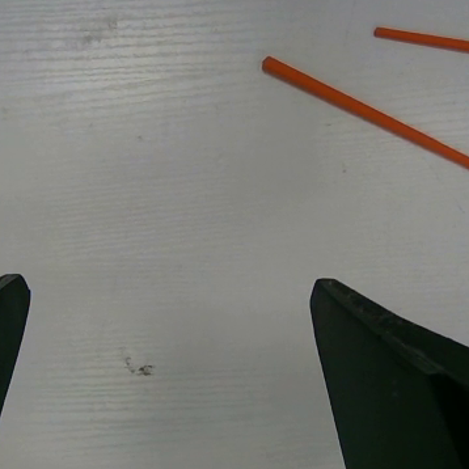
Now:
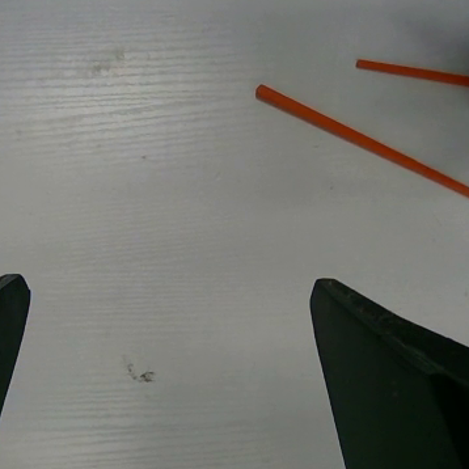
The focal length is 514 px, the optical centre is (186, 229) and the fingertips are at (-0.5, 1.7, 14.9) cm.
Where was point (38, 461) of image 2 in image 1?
[34, 455]
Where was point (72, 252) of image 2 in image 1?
[65, 239]
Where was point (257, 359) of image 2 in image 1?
[261, 353]
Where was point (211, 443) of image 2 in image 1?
[213, 437]
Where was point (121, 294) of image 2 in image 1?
[117, 284]
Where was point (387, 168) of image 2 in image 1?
[405, 149]
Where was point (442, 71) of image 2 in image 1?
out of view
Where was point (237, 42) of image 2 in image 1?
[242, 8]
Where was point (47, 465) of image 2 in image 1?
[43, 459]
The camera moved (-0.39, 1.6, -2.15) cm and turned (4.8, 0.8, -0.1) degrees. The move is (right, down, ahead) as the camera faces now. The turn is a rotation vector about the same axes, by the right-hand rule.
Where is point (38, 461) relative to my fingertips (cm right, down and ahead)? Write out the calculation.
In image 1: (34, 455)
Lens distortion: small
With the camera's turn undone = (34, 455) rotated by (-4.8, -0.8, 0.1) degrees = (19, 509)
Parallax in y = 509 − 461 = 48 px
Pixels from centre = 509 − 229 = 280 px
Depth = (focal length × move down − pixels from centre × move ahead) ÷ parallax = (514 × 1.6 − 280 × (-2.15)) ÷ 48 = (822.4 − (-602)) ÷ 48 = 1424.4 ÷ 48 = 29.7 cm
Right of the camera ≈ -8.6 cm
Down from the camera ≈ 13.5 cm
Offset = (right, down, depth) − fingertips = (-8.6, 13.5, 29.7) − (-0.5, 1.7, 14.9) = (-8.1, 11.8, 14.8) cm
Between the fingers? no
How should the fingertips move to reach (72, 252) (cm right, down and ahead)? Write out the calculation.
In image 1: (65, 239)
Lens distortion: small
With the camera's turn undone = (65, 239) rotated by (-4.8, -0.8, 0.1) degrees = (57, 282)
Parallax in y = 282 − 252 = 30 px
Pixels from centre = 282 − 229 = 53 px
Depth = (focal length × move down − pixels from centre × move ahead) ÷ parallax = (514 × 1.6 − 53 × (-2.15)) ÷ 30 = (822.4 − (-113.95)) ÷ 30 = 936.35 ÷ 30 = 31.2 cm
Right of the camera = (x − centre x) × depth ÷ focal length = (72 − 186) × 31.2 ÷ 514 = -6.9 cm
Down from the camera = (y − centre y) × depth ÷ focal length = (252 − 229) × 31.2 ÷ 514 = 1.4 cm
Offset = (right, down, depth) − fingertips = (-6.9, 1.4, 31.2) − (-0.5, 1.7, 14.9) = (-6.4, -0.3, 16.3) cm
Between the fingers? no
